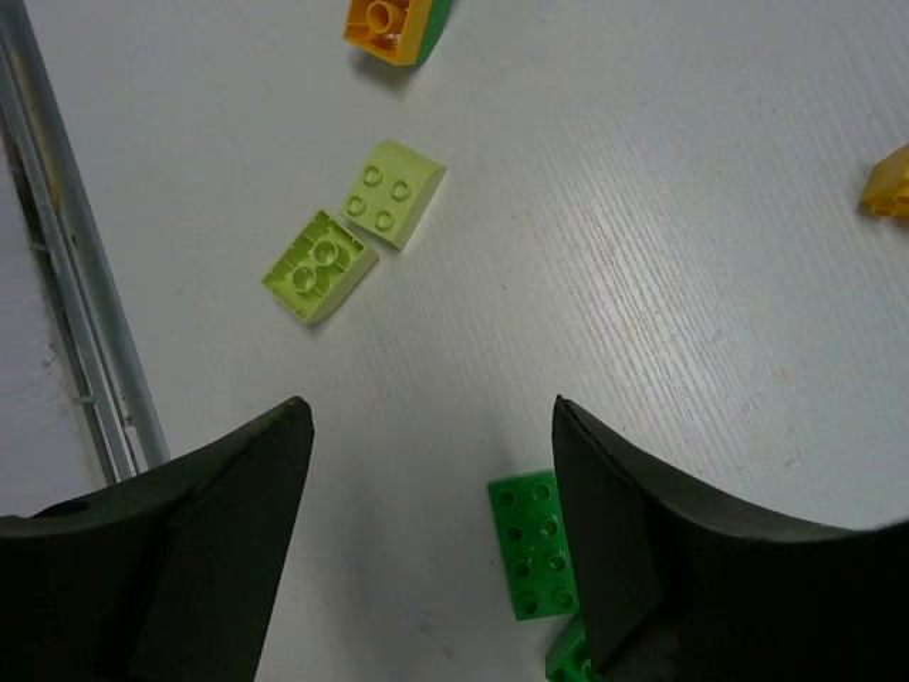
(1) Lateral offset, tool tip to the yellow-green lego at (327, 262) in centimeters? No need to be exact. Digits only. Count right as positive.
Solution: -6
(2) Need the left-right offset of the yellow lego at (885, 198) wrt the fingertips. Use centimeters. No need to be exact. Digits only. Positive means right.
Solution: 19
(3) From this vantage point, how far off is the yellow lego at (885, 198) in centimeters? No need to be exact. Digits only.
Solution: 23
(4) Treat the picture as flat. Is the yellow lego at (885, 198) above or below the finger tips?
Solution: above
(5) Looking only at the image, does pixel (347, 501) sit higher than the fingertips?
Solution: no
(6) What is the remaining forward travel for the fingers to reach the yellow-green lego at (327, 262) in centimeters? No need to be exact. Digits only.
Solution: 12
